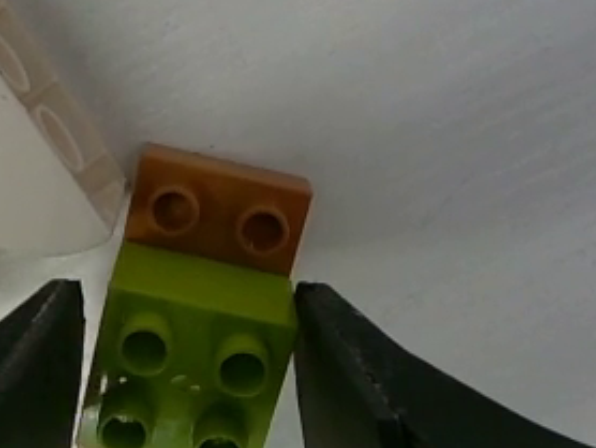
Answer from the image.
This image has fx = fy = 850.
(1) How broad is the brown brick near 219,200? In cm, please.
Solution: The real-world width of the brown brick near 219,200 is close to 1.7 cm.
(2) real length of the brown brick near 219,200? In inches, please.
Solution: Based on the photo, the length of the brown brick near 219,200 is estimated at 1.2 in.
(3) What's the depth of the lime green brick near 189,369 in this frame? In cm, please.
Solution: The lime green brick near 189,369 appears at a camera distance of 13.6 cm.
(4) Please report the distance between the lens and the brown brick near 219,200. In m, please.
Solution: From the viewpoint of this photo, the brown brick near 219,200 is 0.145 m away.
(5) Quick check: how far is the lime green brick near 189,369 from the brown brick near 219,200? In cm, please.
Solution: The lime green brick near 189,369 and the brown brick near 219,200 are 2.9 cm apart.
